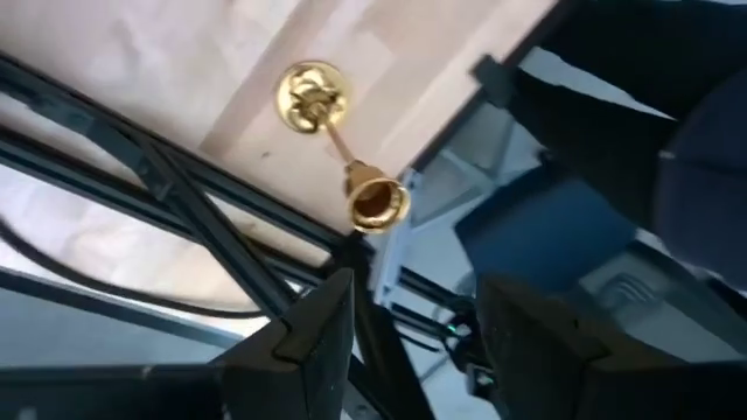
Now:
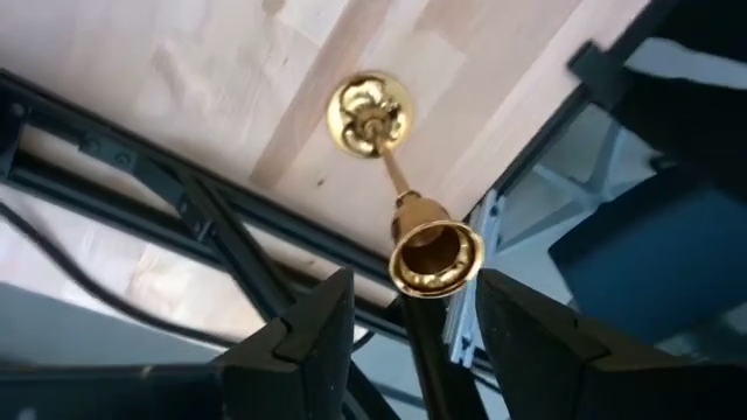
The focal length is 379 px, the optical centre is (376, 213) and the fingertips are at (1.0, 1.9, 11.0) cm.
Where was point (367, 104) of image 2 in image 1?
[312, 89]
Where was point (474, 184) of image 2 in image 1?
[396, 162]
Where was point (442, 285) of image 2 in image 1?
[380, 223]
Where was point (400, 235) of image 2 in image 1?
[352, 190]
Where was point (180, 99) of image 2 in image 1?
[136, 70]
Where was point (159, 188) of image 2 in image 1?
[115, 150]
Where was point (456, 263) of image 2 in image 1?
[389, 208]
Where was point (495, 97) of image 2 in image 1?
[416, 91]
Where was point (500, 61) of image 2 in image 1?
[421, 62]
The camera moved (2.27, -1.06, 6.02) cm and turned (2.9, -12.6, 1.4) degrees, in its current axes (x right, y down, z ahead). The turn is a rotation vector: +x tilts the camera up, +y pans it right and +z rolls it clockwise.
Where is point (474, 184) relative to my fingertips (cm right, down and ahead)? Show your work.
Match in image 1: (396, 162)
Lens distortion: small
Without the rotation = (396, 162) rotated by (-2.9, 12.6, -1.4) degrees = (481, 178)
Disparity in x = 481 - 474 = 7 px, too small to triangulate
Estimated depth ≈ 34.6 cm
Right of the camera = (x - centre x) * depth / focal length = (474 - 376) * 34.6 / 379 = 8.9 cm
Down from the camera = (y - centre y) * depth / focal length = (184 - 213) * 34.6 / 379 = -2.6 cm
From the fingertips = (right, down, depth) - fingertips = (8.9, -2.6, 34.6) - (1.0, 1.9, 11.0) = (7.9, -4.5, 23.6) cm
Between the fingers? no
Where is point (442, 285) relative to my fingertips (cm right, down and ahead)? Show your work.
Match in image 1: (380, 223)
Lens distortion: small
Without the rotation = (380, 223) rotated by (-2.9, 12.6, -1.4) degrees = (466, 242)
Disparity in y = 242 - 285 = -43 px
Pixels from centre = 242 - 213 = 29 px
Depth = (focal length * move down - pixels from centre * move ahead) / disparity = (379 * (-1.06) - 29 * 6.02) / (-43) = (-401.74 - 174.58) / (-43) = -576.32 / (-43) = 13.4 cm
Right of the camera = (x - centre x) * depth / focal length = (442 - 376) * 13.4 / 379 = 2.3 cm
Down from the camera = (y - centre y) * depth / focal length = (285 - 213) * 13.4 / 379 = 2.5 cm
From the fingertips = (right, down, depth) - fingertips = (2.3, 2.5, 13.4) - (1.0, 1.9, 11.0) = (1.3, 0.6, 2.4) cm
Between the fingers? no
